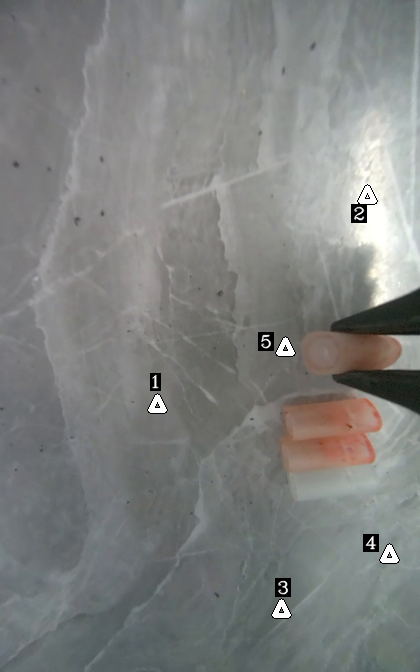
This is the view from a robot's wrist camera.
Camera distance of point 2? approx. 9.7 cm
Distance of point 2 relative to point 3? approx. 22.0 cm
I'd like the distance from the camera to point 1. approx. 11.0 cm
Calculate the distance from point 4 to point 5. approx. 13.3 cm
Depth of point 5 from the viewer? approx. 10.8 cm
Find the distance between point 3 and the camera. approx. 13.7 cm
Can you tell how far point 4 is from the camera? approx. 13.2 cm
